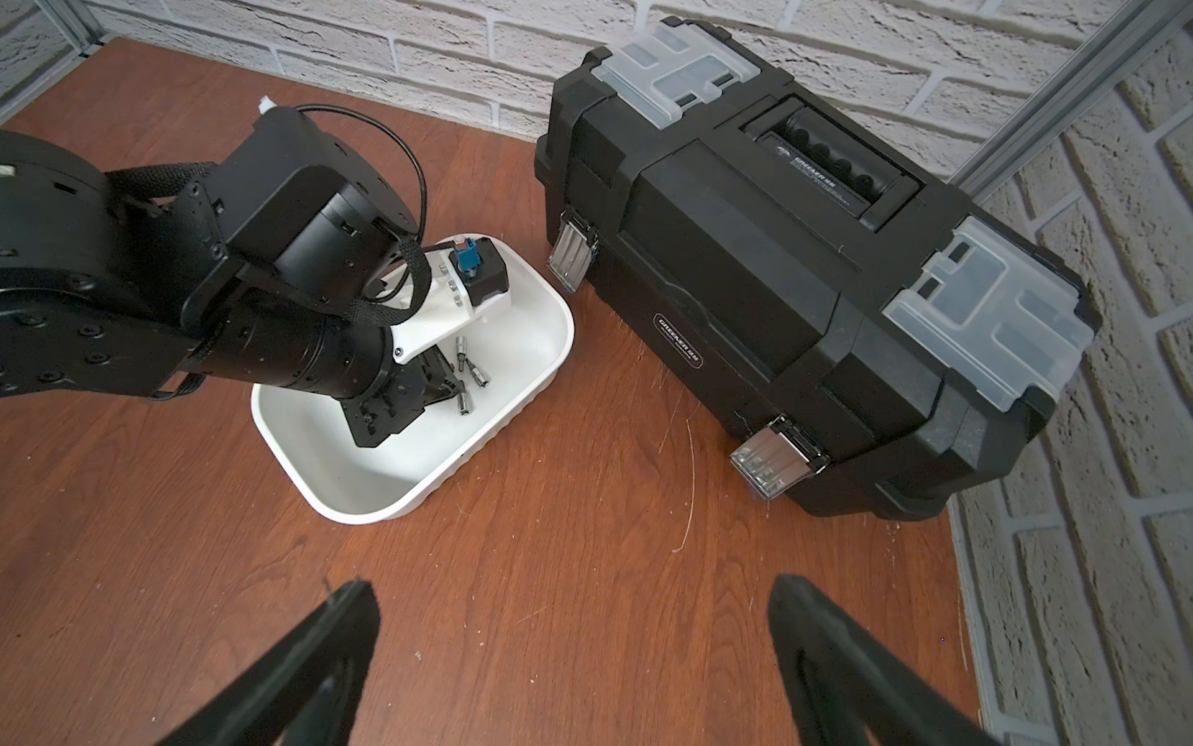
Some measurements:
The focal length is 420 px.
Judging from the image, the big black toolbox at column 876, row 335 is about 36.8 centimetres long.
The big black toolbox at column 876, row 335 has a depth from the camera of 25.0 centimetres.
